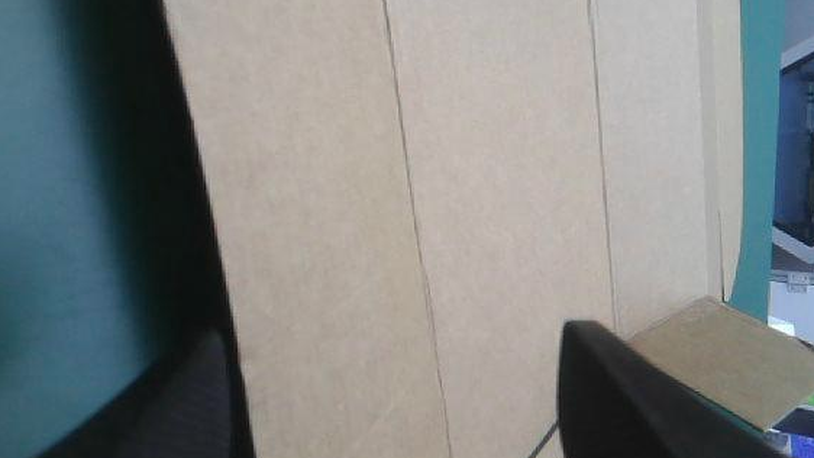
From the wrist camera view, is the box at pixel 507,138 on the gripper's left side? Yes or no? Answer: no
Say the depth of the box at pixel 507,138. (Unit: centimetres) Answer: around 29.3cm
